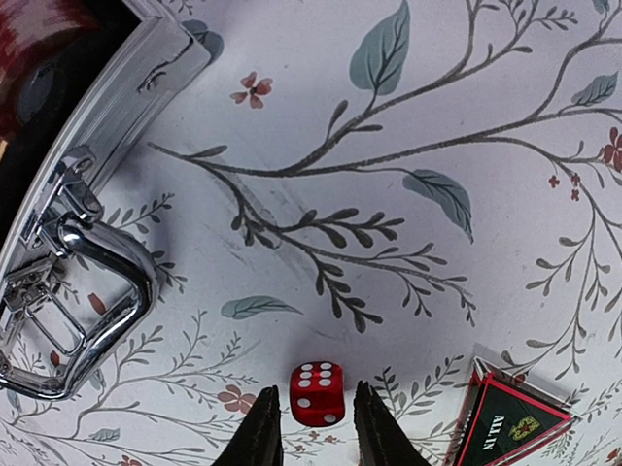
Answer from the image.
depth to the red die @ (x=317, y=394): 3.6 inches.
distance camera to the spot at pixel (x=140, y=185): 3.7 inches.
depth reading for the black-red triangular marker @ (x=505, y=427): 3.8 inches.
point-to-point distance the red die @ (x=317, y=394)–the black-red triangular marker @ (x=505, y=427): 3.0 inches.
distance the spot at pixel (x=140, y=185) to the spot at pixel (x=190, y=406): 3.3 inches.
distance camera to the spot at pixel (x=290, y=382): 4.1 inches.
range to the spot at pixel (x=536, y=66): 3.1 inches.
